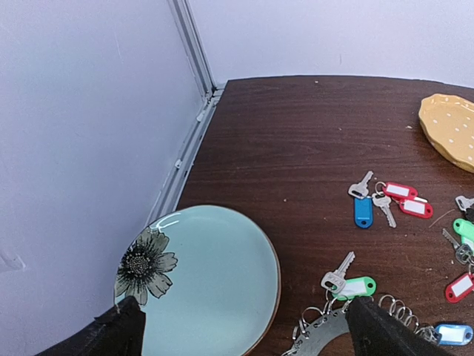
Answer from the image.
Based on this photo, does the green-tagged key @ x=363, y=285 appear left of the end effector?

no

To land on the pale flowered plate @ x=200, y=270, should the blue-tagged key @ x=363, y=205 move up or down on screen?

down

With the green-tagged key @ x=363, y=285 as the reference, is the pale flowered plate @ x=200, y=270 to its left or right in the image?

left

